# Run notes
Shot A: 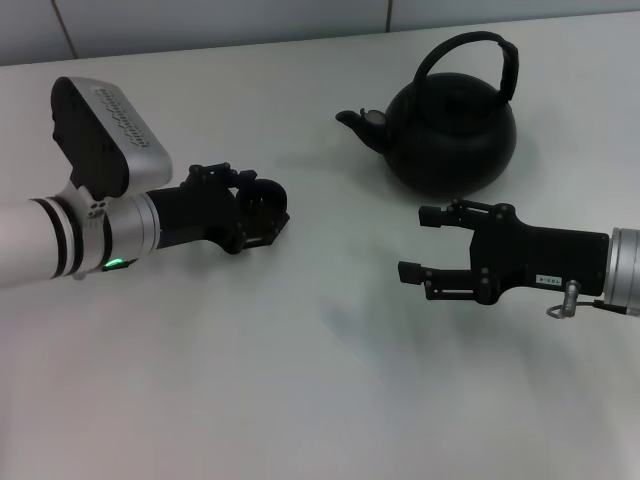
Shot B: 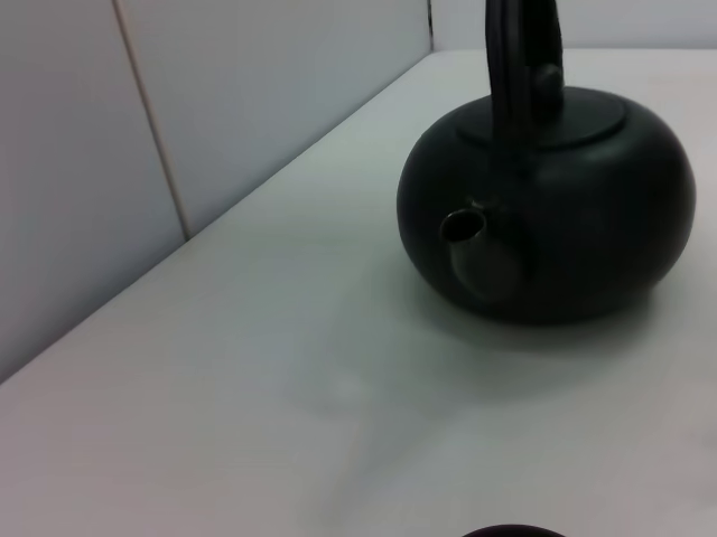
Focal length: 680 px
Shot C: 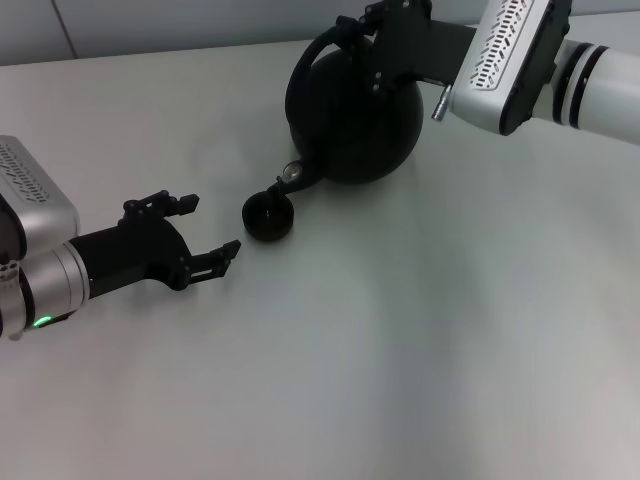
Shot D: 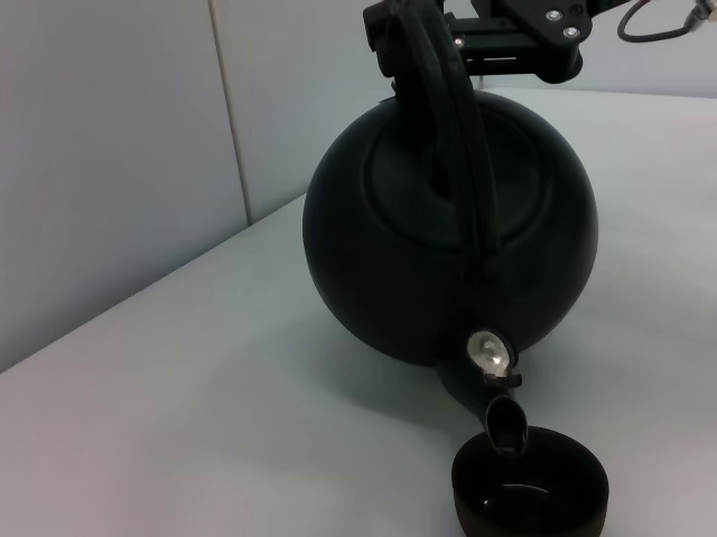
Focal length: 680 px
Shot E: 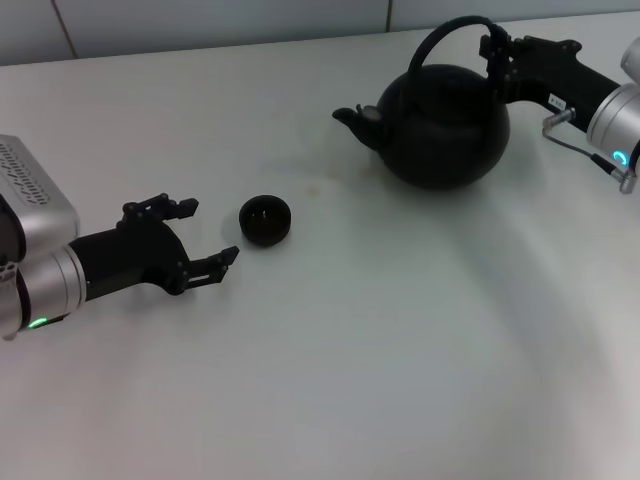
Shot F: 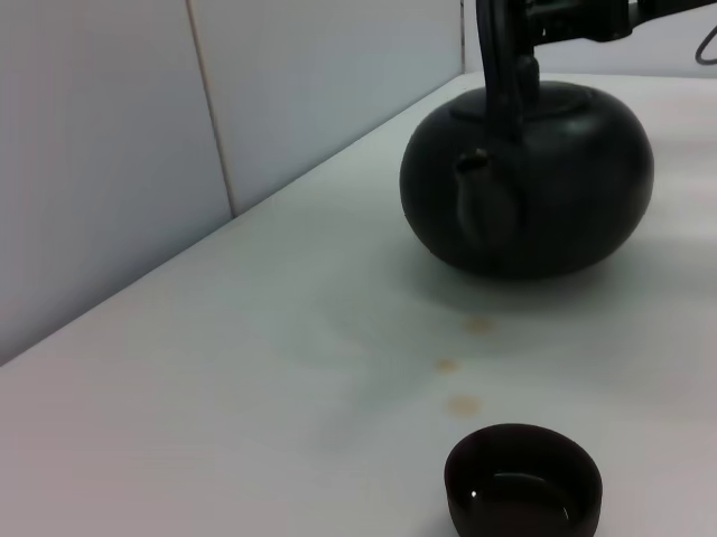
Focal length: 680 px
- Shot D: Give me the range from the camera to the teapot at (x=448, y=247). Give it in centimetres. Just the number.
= 24.0
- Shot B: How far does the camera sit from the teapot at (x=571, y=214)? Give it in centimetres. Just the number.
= 27.1
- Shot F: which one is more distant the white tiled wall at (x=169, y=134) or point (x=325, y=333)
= white tiled wall at (x=169, y=134)
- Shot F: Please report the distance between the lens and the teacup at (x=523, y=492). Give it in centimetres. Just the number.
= 25.1
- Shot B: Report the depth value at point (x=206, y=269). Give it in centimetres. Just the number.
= 40.1
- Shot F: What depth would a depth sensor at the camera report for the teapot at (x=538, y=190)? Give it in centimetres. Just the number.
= 32.1
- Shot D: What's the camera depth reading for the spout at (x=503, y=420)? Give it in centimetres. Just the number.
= 22.1
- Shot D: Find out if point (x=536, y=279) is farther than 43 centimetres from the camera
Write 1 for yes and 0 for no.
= 0
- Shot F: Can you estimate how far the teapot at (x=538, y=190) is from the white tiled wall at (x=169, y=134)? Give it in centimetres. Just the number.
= 24.4
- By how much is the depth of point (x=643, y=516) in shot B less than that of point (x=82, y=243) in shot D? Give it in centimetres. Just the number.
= 17.8
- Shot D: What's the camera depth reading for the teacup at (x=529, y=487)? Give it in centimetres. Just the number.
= 25.0
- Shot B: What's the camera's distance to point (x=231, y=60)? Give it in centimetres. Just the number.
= 44.3
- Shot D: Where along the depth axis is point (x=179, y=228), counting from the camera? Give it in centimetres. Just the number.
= 46.0
